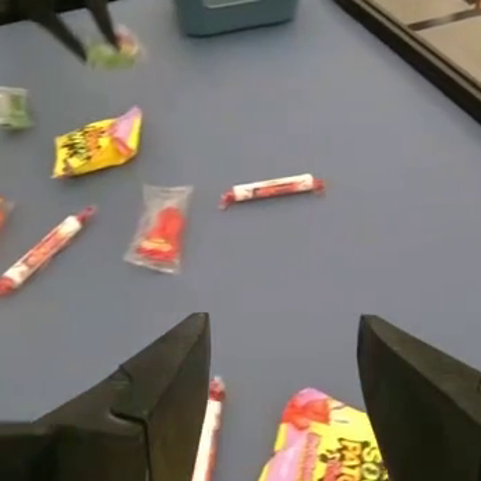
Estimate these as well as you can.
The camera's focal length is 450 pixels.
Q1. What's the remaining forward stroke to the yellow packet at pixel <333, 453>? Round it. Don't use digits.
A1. three inches

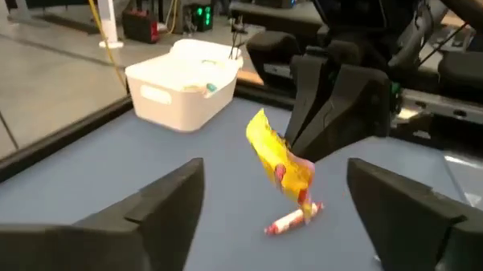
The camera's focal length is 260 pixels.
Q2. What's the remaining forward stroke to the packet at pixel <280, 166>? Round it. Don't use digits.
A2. one inch

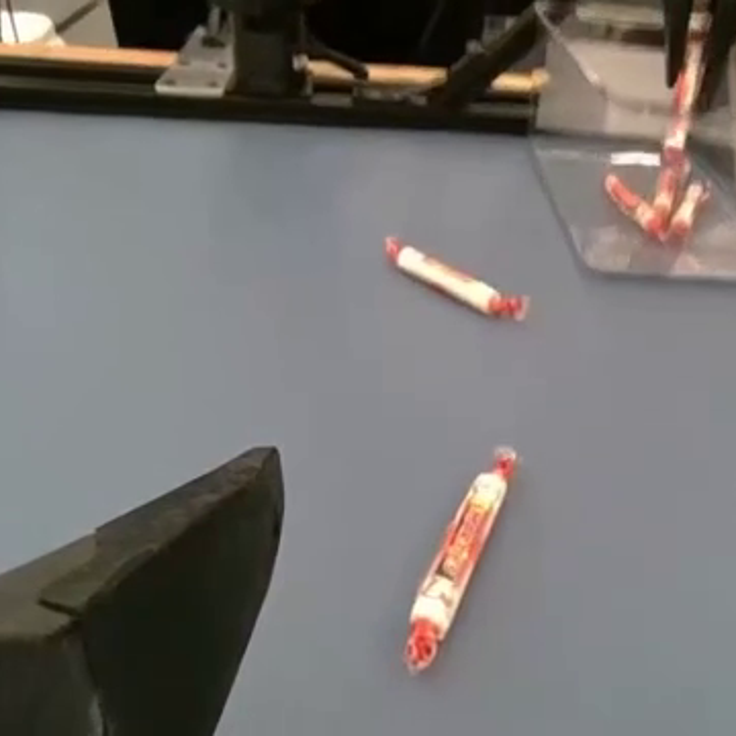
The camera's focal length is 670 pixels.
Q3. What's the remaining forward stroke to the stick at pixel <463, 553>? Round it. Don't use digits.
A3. three inches

